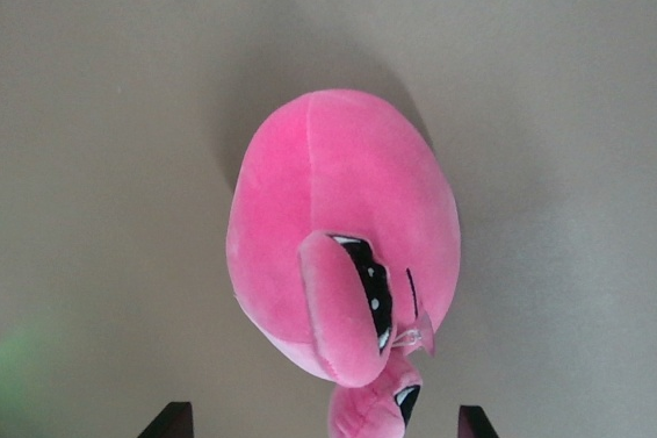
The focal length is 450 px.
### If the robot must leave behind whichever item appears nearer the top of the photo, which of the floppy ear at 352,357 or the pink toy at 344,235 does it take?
the floppy ear

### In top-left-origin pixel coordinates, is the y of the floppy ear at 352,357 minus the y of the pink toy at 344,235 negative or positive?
positive

